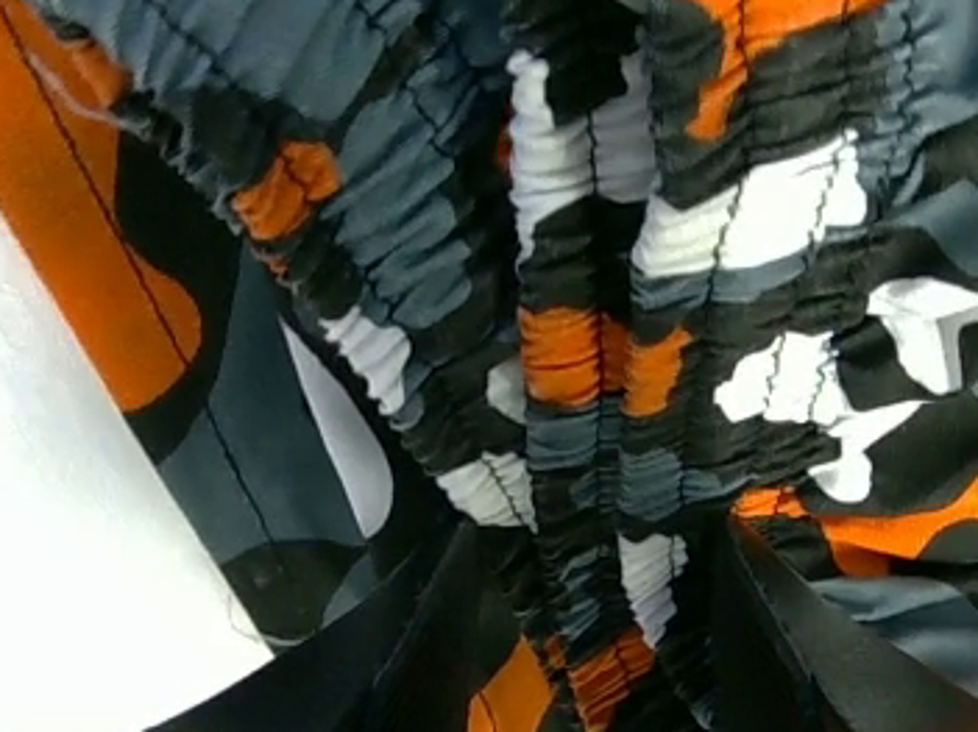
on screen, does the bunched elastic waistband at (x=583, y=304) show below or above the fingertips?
above
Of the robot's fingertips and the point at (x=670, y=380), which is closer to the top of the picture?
the point at (x=670, y=380)
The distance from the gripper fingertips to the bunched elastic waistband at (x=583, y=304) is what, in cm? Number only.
5.0
